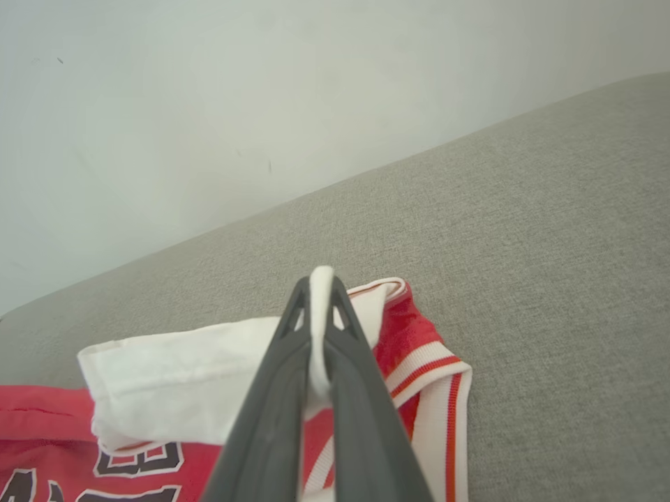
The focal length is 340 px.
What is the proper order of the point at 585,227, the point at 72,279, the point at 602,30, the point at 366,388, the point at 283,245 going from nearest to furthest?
the point at 366,388, the point at 585,227, the point at 283,245, the point at 602,30, the point at 72,279

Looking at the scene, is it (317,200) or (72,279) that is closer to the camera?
(317,200)

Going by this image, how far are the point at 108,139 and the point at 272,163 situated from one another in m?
0.25

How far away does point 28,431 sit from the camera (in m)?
0.20

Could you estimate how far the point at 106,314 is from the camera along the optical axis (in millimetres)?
331

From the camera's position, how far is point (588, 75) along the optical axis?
1.440ft

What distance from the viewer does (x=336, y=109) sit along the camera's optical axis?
0.48 m

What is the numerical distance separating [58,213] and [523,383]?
0.73 meters

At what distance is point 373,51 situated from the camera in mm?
440

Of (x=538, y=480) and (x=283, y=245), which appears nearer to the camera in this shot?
(x=538, y=480)

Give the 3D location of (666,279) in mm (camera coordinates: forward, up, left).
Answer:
(147, -13, -147)

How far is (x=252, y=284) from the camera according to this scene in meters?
0.27

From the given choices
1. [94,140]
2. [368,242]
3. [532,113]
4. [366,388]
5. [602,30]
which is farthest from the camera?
[94,140]

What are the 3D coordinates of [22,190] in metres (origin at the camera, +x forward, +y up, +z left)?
(0.568, 0.103, 0.529)

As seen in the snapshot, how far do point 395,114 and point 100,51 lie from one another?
1.296 ft

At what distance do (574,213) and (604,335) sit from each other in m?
0.09

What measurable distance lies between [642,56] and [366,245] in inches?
18.13

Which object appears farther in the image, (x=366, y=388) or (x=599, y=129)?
(x=599, y=129)

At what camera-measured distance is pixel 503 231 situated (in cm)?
20.7

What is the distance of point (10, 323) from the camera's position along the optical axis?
0.45m

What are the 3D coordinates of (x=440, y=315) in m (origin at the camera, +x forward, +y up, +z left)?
(0.176, -0.034, -0.055)

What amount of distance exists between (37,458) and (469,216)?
0.33m

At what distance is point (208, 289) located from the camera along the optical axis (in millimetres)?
287
